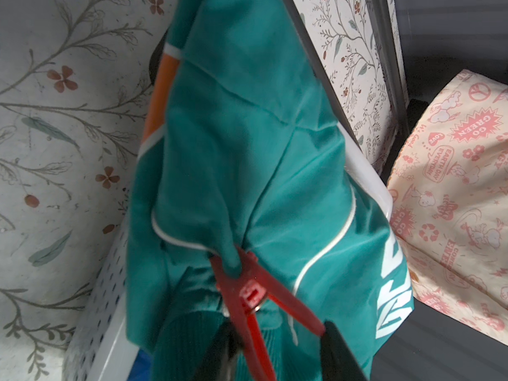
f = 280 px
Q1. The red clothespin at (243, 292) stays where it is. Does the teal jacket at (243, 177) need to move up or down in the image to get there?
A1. down

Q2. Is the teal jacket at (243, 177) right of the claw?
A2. no

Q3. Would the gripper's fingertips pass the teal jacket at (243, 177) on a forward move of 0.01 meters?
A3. no

